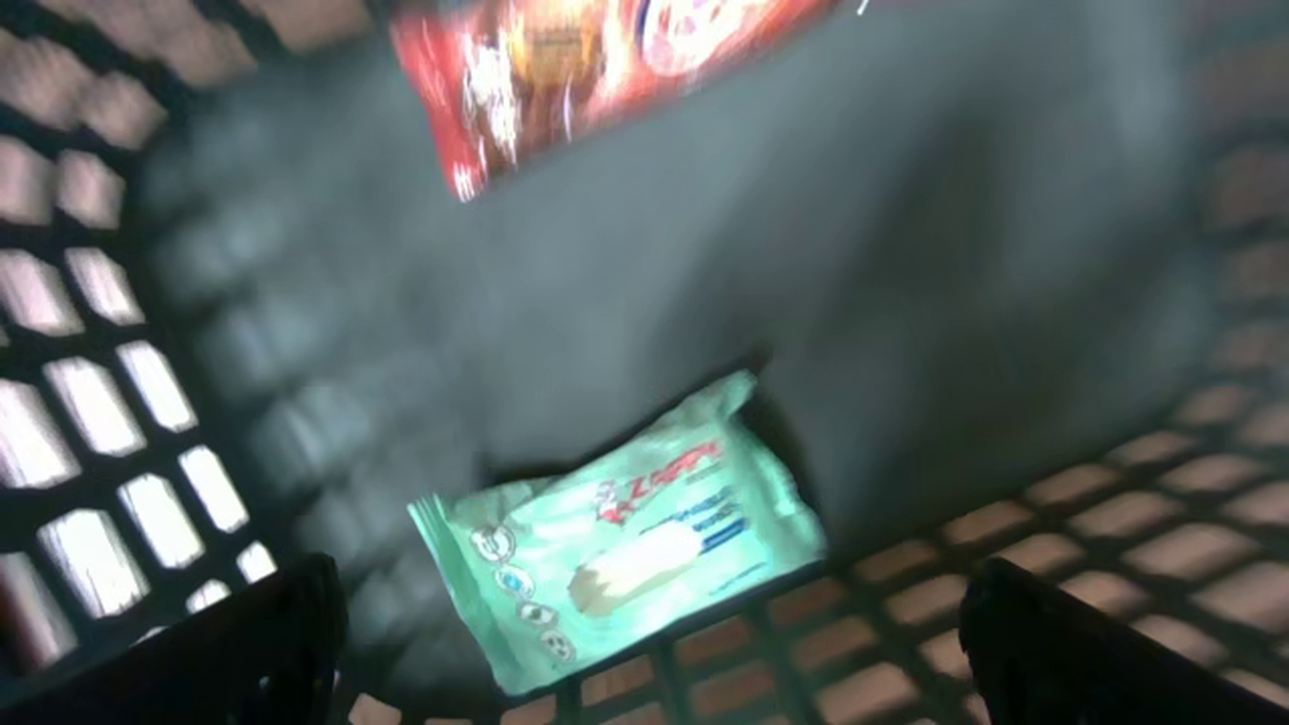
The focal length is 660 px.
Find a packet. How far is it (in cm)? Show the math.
Pixel: (589, 554)
Edge pixels: (456, 604), (778, 461)
Apparent size = sqrt((778 - 456)**2 + (604 - 461)**2) = 352 px
Real size ~ 12.1 cm
Distance from the camera = focal length * real size / apparent size = 660 * 12.1 / 352 = 22.7 cm
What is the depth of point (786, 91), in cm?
22.6
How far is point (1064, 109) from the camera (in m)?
0.239
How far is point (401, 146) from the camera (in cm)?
21.4
